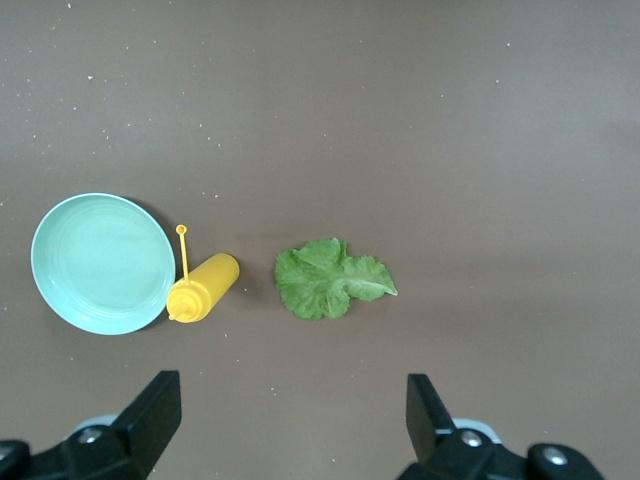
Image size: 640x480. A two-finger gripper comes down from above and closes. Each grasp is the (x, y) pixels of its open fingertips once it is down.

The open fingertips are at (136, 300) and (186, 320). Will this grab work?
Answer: No

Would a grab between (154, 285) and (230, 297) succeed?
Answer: Yes

